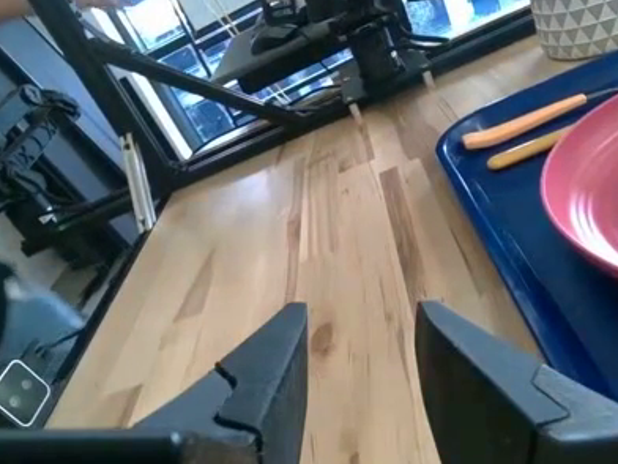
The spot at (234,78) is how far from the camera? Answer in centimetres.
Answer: 107.9cm
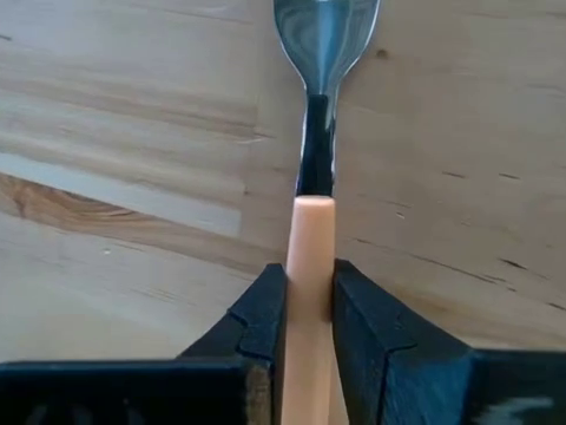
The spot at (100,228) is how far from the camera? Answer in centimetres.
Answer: 13.2cm
